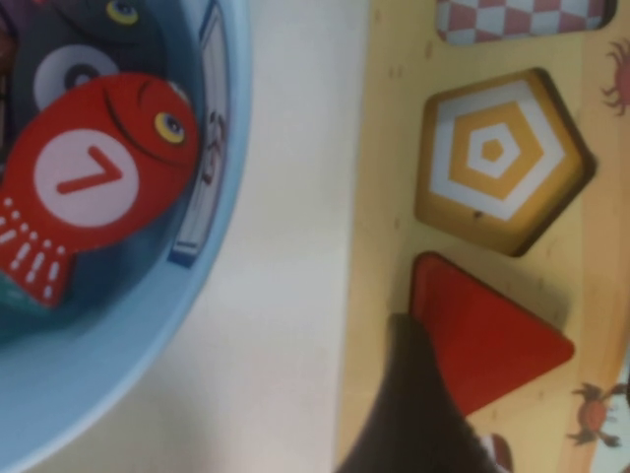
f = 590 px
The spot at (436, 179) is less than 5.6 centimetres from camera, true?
No

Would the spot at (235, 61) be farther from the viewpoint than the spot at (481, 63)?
No

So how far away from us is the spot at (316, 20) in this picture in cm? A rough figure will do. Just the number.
12

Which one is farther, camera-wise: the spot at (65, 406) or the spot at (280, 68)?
spot at (280, 68)

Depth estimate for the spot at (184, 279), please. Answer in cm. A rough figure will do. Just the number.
8

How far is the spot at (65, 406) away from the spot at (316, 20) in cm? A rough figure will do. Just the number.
8

